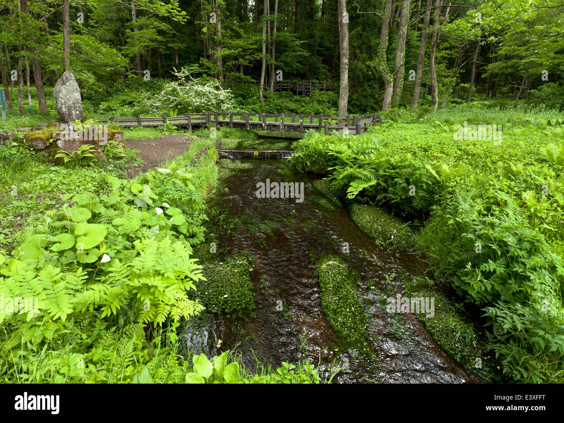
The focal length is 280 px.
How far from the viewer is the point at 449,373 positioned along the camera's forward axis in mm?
3443

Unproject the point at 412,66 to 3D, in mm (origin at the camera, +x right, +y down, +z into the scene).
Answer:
(15698, -17496, 33721)

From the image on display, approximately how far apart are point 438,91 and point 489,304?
33775mm

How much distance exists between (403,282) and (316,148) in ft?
24.9

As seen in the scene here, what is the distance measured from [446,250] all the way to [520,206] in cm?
138

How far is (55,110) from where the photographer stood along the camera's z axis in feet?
67.5

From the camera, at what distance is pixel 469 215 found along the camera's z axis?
4.70 meters

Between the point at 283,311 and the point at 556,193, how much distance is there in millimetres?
5064

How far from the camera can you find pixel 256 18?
3298 centimetres

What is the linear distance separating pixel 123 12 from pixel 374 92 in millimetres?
28178

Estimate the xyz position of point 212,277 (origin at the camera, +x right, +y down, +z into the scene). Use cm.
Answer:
(-126, 120, 507)

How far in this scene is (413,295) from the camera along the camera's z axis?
4.77 meters

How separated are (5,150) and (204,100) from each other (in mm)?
16637

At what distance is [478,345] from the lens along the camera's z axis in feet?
12.4

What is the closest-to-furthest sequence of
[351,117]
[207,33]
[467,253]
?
[467,253] → [351,117] → [207,33]

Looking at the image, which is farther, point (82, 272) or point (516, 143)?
point (516, 143)

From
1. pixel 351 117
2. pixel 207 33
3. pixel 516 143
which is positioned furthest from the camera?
pixel 207 33

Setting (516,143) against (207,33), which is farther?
(207,33)

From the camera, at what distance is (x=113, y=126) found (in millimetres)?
12249

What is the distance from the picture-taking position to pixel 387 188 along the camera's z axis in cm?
835

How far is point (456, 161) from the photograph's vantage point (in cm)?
732

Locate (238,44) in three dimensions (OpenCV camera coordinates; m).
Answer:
(-4.22, -16.15, 26.94)
